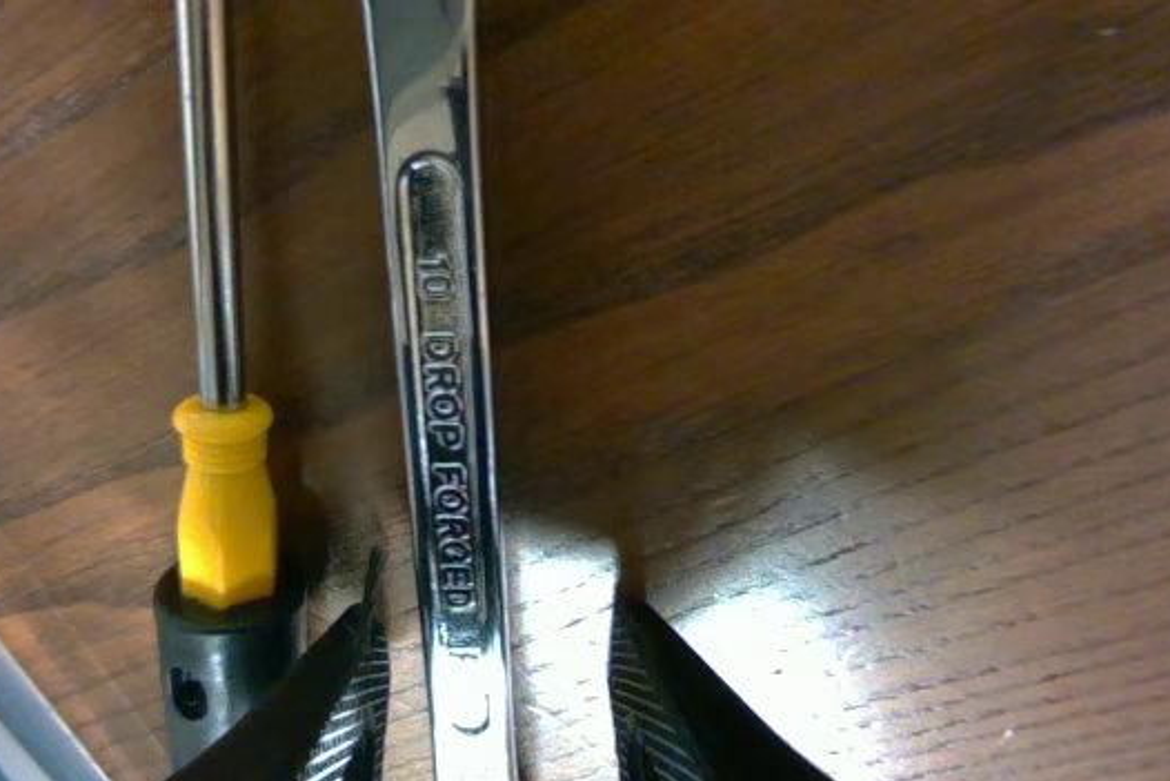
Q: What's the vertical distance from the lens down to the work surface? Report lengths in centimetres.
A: 7.9 centimeters
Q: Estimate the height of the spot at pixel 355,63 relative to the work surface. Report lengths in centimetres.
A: 0.0 centimeters
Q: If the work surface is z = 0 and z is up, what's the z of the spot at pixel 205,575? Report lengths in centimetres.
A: 1.5 centimeters
